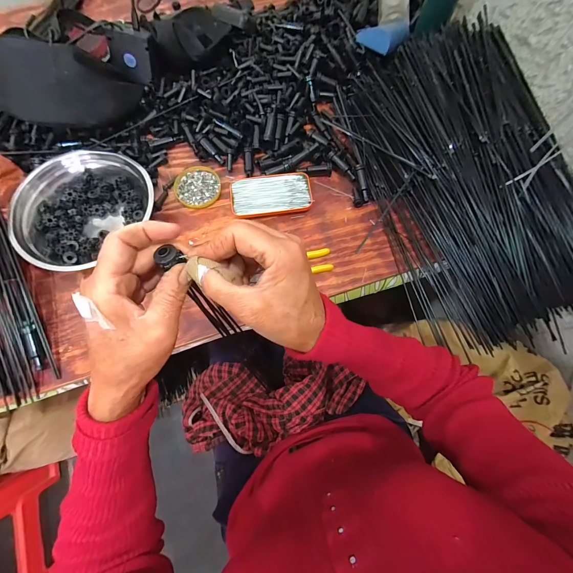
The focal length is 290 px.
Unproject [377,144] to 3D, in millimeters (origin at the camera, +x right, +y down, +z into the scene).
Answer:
(174, -273, 554)

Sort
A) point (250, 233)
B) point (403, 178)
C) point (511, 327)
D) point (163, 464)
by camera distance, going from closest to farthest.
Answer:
point (250, 233) < point (511, 327) < point (403, 178) < point (163, 464)

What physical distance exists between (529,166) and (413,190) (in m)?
0.180

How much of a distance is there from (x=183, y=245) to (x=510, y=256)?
0.517m

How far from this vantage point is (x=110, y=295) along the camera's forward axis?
0.201m

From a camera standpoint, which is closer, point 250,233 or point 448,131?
point 250,233

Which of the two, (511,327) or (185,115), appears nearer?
(511,327)

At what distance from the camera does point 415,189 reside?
1.727 ft

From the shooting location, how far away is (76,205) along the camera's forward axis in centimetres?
51.5

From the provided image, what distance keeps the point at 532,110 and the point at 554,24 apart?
0.392ft

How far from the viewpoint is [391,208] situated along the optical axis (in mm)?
530

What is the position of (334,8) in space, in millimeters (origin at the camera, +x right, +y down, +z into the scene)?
(102, -590, 614)

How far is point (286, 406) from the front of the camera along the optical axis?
49.5 cm

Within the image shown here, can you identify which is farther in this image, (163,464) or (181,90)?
(163,464)

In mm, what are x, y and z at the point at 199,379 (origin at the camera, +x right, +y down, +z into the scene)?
(-199, 211, 657)

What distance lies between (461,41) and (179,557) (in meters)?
1.694

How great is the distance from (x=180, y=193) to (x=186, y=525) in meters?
1.231

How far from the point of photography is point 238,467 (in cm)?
52.7

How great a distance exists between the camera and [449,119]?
51.5 centimetres

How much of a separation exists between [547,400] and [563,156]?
48.6 centimetres

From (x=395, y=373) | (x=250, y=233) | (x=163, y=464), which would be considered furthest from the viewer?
(x=163, y=464)

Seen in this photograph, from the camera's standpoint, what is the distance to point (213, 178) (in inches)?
21.59

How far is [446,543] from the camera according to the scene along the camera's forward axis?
0.189 meters
